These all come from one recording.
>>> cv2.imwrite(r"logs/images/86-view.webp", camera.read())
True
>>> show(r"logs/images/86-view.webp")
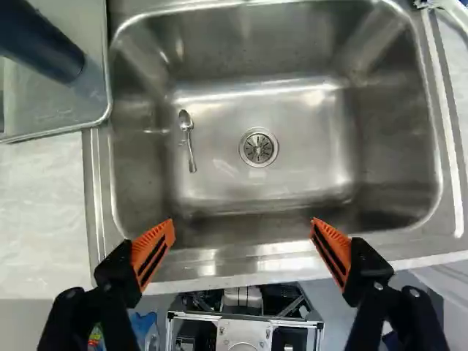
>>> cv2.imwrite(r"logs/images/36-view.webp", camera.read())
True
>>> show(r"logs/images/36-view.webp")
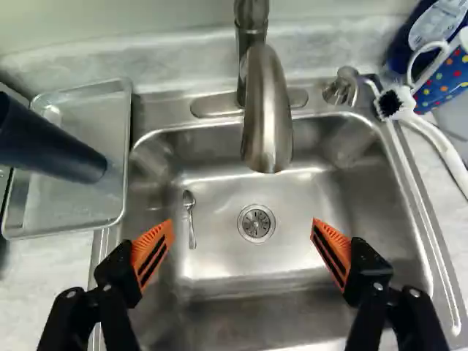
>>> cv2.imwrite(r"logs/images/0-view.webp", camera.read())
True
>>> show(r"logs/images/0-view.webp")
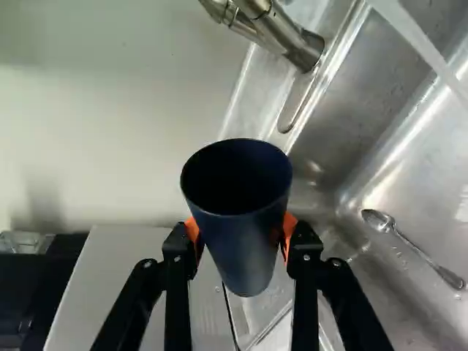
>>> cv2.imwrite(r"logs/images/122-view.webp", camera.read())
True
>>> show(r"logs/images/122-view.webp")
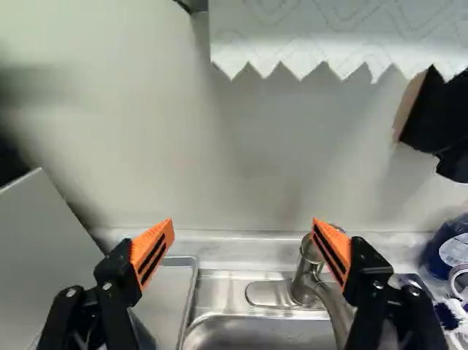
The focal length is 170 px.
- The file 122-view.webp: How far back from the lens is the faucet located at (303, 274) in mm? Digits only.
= 336
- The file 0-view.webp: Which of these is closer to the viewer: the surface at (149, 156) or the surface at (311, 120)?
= surface at (311, 120)
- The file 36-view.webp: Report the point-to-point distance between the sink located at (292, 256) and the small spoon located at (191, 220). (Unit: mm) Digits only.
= 301
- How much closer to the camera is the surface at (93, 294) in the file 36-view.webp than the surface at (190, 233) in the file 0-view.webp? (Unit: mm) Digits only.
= 45
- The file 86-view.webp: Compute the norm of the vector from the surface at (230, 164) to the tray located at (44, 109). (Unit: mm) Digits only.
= 371
